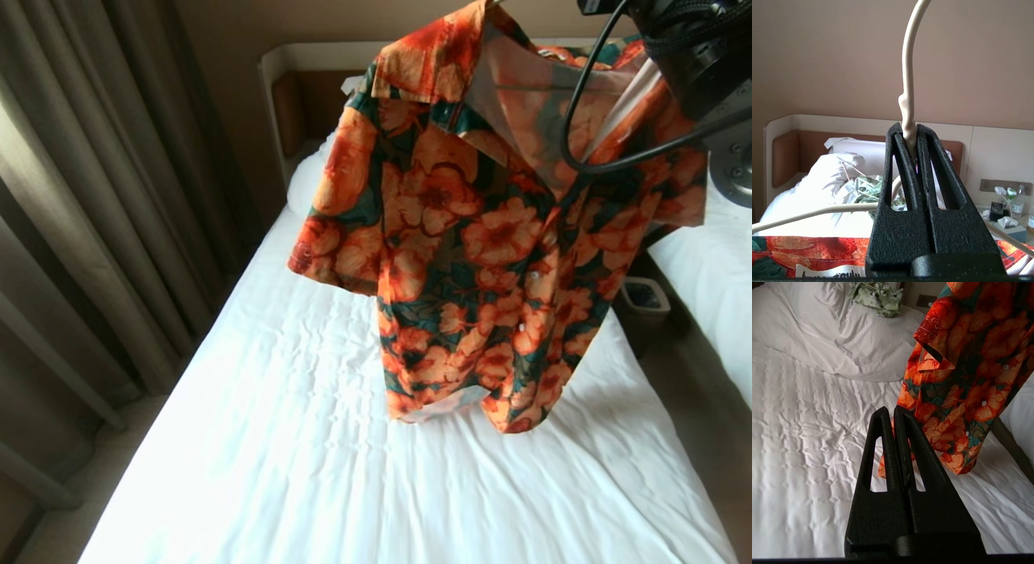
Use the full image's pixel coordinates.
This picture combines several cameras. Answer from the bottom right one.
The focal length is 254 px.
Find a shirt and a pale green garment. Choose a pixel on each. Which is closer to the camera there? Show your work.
Shirt: pixel (970, 360), depth ≈ 50.1 cm
Pale green garment: pixel (876, 295), depth ≈ 109.3 cm
Compare the depths: 50.1 < 109.3
Answer: shirt
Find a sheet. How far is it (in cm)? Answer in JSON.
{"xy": [774, 438], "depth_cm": 83.4}
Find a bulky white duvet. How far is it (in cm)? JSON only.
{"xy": [821, 333], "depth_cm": 112.2}
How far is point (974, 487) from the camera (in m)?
0.837
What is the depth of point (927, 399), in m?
0.543
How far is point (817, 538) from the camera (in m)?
0.623
